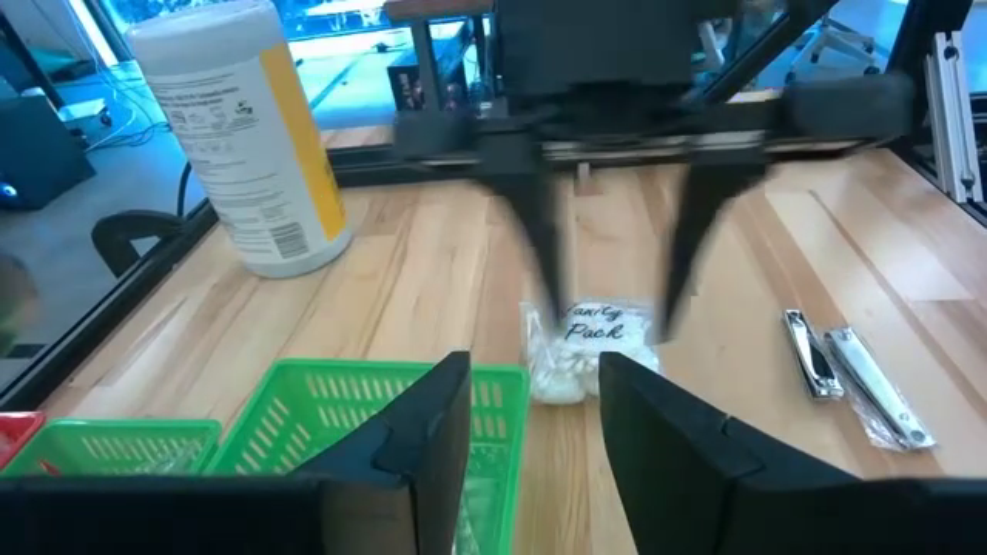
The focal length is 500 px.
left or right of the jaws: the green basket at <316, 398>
left
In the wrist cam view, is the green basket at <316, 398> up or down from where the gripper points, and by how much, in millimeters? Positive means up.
-113
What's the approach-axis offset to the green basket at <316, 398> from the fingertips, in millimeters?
161
